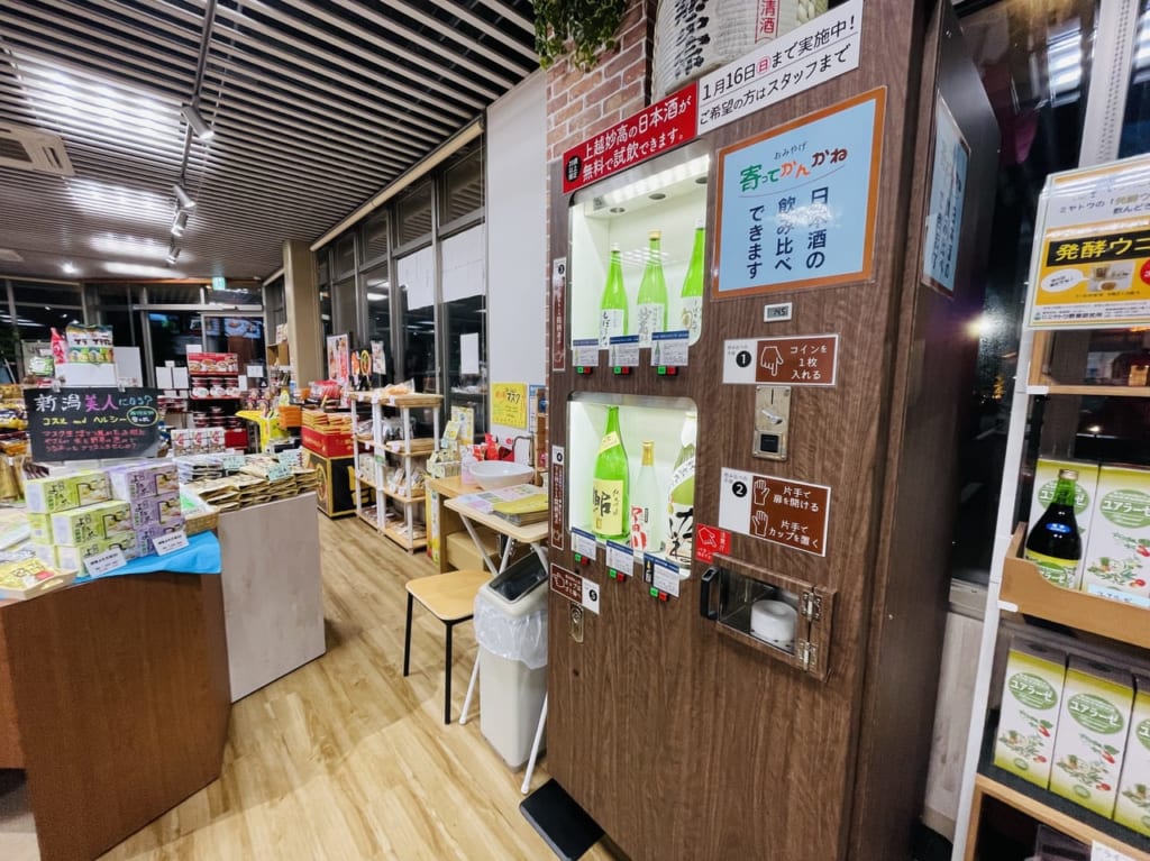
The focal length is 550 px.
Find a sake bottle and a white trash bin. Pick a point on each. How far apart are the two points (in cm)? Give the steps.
Sake bottle: at (682, 496), depth ≈ 118.4 cm
White trash bin: at (512, 657), depth ≈ 147.4 cm
Difference across the image ≈ 60.8 cm
Depth difference = 147.4 - 118.4 = 29.0 cm
Distance = sqrt(difference across the image^2 + depth difference^2) = sqrt(60.8^2 + 29.0^2) = 67.4 cm
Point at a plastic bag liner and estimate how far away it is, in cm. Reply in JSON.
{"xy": [513, 634], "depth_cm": 146.7}
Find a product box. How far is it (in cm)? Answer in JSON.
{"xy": [1092, 734], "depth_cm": 93.3}
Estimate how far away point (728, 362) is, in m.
0.954
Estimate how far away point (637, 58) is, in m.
1.563
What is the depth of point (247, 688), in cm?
186.6
